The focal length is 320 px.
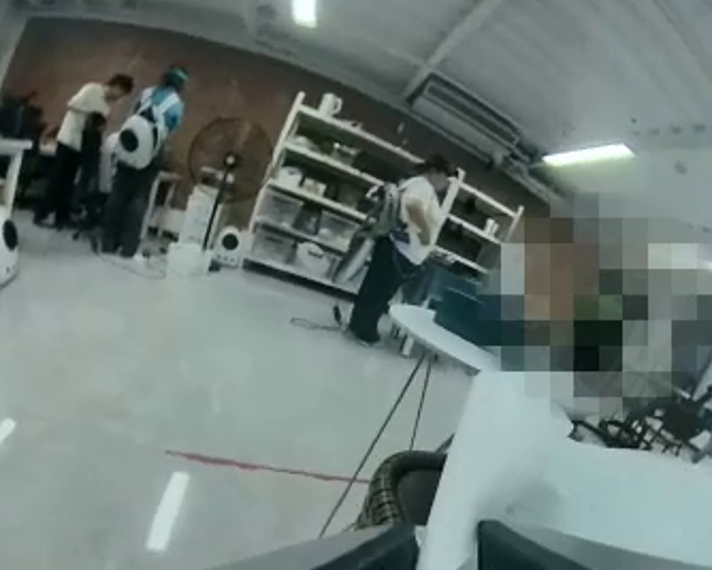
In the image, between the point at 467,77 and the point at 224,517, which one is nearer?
the point at 224,517

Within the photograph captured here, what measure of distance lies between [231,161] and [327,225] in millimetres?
1176

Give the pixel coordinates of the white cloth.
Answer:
[495, 445]

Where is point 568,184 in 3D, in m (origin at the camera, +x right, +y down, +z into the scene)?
(3.160, -1.740, 4.377)

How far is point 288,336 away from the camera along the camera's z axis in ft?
7.503

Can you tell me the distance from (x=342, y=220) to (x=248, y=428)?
2850 mm

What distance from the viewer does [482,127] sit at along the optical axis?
12.047 feet

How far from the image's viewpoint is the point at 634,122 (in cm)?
229.1

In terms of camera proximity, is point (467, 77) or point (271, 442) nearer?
point (271, 442)

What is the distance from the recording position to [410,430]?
1.519 metres

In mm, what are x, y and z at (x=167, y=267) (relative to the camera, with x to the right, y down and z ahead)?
(-1680, -204, 2882)

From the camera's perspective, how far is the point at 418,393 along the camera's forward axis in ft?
6.528

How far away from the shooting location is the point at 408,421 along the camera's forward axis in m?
1.606

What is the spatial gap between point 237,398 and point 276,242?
2613mm

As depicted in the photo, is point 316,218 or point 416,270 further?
point 316,218

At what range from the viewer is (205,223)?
12.002ft

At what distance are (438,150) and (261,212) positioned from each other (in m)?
2.410

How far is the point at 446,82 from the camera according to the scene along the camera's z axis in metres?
3.399
